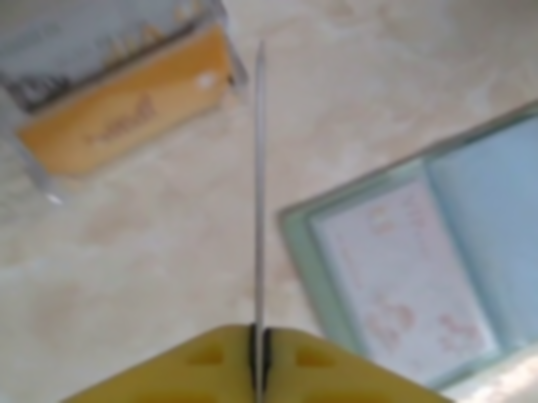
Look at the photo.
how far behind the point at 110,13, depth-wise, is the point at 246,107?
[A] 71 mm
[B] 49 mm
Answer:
A
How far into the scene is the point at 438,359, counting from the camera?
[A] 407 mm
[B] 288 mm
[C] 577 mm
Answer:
B
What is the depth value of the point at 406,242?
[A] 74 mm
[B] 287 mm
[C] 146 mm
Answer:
B
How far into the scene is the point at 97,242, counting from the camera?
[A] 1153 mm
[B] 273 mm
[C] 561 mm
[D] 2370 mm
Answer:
B
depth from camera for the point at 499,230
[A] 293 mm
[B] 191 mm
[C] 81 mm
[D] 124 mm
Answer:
A
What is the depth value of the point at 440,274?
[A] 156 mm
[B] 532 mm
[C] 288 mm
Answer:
C
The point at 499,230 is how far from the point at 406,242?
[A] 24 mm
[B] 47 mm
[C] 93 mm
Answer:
B
